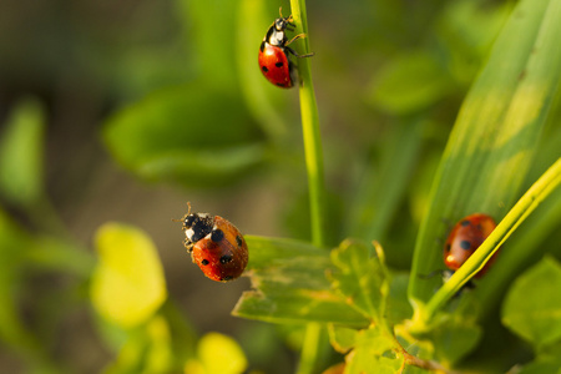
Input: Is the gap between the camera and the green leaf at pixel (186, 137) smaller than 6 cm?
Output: No
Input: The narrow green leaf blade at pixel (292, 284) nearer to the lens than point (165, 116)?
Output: Yes
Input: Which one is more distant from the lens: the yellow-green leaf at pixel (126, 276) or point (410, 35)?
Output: Point (410, 35)
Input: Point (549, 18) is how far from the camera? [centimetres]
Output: 8.1 cm
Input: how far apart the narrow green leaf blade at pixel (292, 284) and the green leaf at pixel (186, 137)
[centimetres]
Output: 4.3 cm
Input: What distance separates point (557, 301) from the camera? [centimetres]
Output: 8.0 cm
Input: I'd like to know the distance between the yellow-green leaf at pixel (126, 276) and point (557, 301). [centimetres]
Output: 4.3 cm
